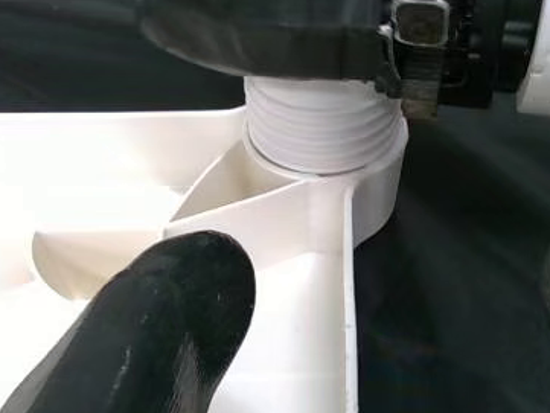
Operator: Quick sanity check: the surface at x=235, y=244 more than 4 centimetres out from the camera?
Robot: yep
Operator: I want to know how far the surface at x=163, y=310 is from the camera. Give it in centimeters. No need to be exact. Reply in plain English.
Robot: Looking through the camera, the surface at x=163, y=310 is about 7 centimetres away.
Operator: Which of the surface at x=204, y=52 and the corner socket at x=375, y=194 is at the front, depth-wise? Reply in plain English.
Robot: Measured from the camera, the closer of the surface at x=204, y=52 and the corner socket at x=375, y=194 is the surface at x=204, y=52.
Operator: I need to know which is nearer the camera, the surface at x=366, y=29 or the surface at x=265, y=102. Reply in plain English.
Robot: Of the surface at x=265, y=102 and the surface at x=366, y=29, the one nearer the lens is the surface at x=366, y=29.
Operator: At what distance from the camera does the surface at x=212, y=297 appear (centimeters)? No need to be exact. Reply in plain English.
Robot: From where the picture was taken, the surface at x=212, y=297 is about 9 centimetres away.
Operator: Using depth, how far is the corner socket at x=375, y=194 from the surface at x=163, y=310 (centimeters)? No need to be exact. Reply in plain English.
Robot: In the real scene, the corner socket at x=375, y=194 and the surface at x=163, y=310 are separated by 14 centimetres, point to point.
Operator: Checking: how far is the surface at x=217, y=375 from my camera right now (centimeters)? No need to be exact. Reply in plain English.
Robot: The surface at x=217, y=375 appears at a camera distance of 9 centimetres.
